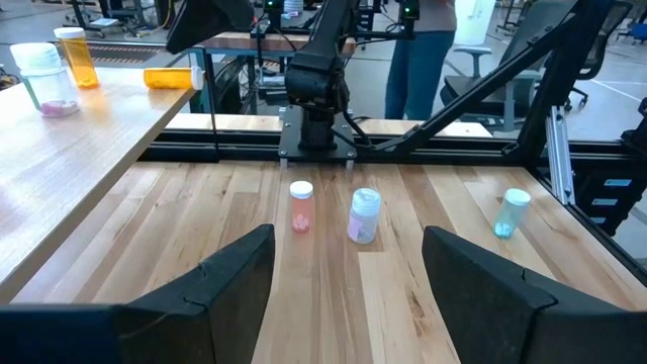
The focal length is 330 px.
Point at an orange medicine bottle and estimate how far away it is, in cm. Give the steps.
Pixel: (185, 79)
Endpoints: (145, 78), (203, 78)
Size in pixels = 203 - 145 = 58 px
Actual size ≈ 6.7 cm
Depth = focal length · actual size / size in pixels = 330 · 6.7 / 58 = 38.1 cm
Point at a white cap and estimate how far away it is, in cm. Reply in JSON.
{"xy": [518, 196], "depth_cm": 38.4}
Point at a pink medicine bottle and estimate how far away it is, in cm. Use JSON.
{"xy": [299, 187], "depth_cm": 37.9}
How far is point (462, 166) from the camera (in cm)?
55.5
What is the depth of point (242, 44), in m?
1.37
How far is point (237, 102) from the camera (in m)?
2.26
